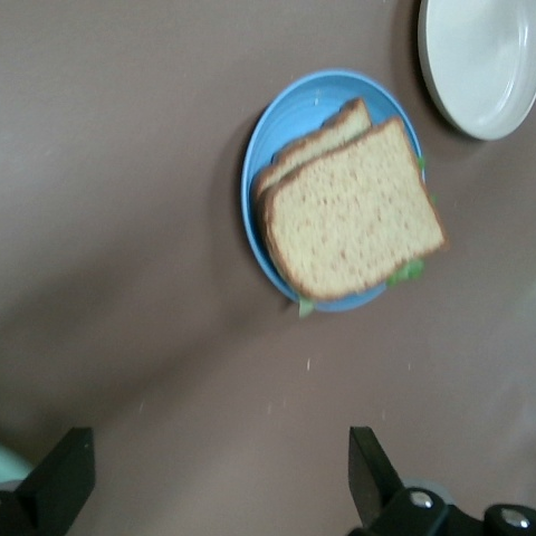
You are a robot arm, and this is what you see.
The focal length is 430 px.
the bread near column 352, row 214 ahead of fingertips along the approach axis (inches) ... 7.6
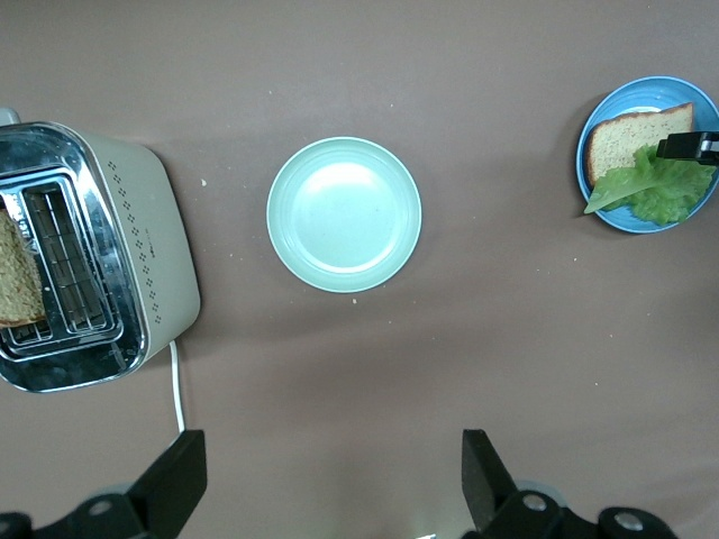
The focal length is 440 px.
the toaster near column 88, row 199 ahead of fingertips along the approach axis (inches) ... 9.3
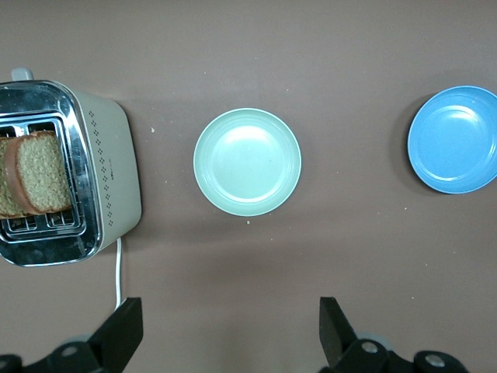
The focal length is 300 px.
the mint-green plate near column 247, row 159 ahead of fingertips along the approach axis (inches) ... 16.4
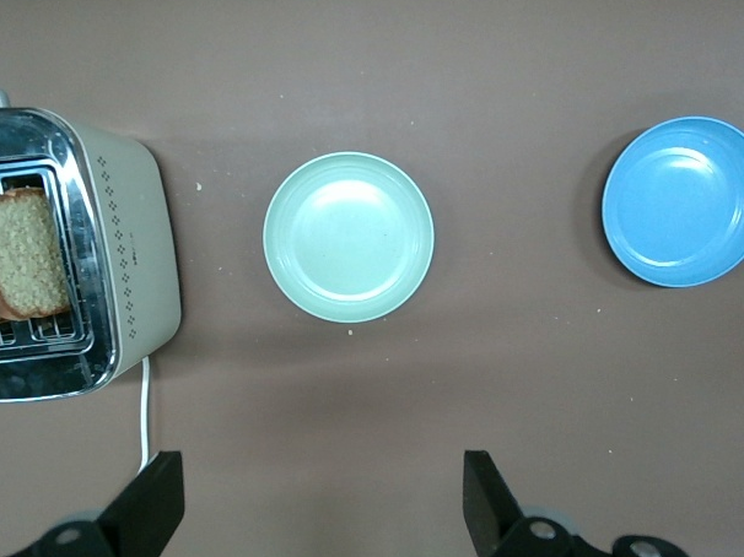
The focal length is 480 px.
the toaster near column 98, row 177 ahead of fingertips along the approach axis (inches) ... 10.2
